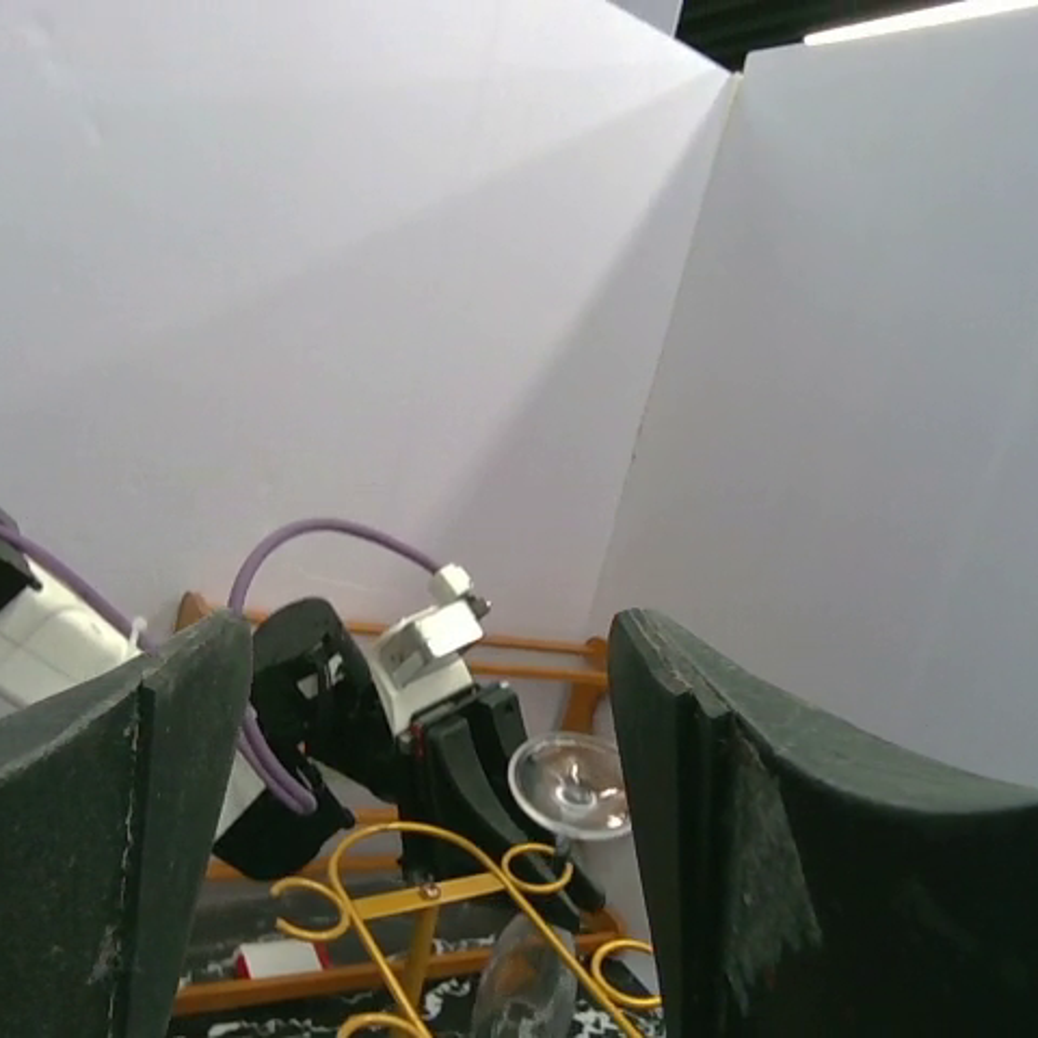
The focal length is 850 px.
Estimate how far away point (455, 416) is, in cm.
86.5
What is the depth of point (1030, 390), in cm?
66.8
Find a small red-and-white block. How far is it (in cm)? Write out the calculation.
Position in the image: (286, 956)
Endpoints: (234, 963), (324, 952)
Size in the image = √((324 - 234)² + (963 - 952)²) = 91 px
Physical size ≈ 7.9 cm
Distance from the camera = focal length · physical size / size in the image = 850 · 7.9 / 91 = 73.8 cm
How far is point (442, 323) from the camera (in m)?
0.829
